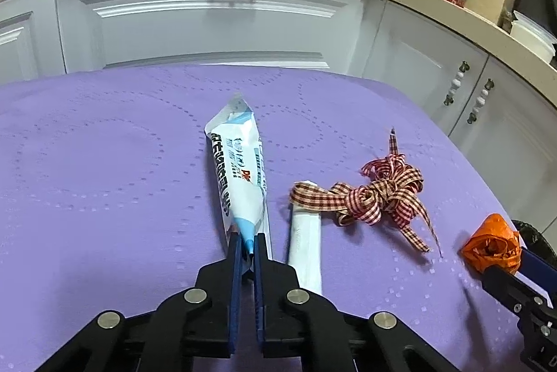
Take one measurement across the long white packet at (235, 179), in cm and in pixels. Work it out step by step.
Actual span ≈ 2.7 cm
Opposite edges: (217, 183), (264, 173)
Span in the image = √((264 - 217)² + (183 - 173)²) = 48 px
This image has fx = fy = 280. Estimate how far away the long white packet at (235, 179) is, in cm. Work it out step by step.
Distance from the camera = focal length × actual span / span in the image = 280 × 2.7 / 48 = 15.8 cm
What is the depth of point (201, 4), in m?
0.529
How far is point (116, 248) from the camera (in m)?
0.140
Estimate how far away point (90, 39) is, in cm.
48.0
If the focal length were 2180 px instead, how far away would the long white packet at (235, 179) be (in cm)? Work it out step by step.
Distance from the camera = focal length × actual span / span in the image = 2180 × 2.7 / 48 = 122.6 cm
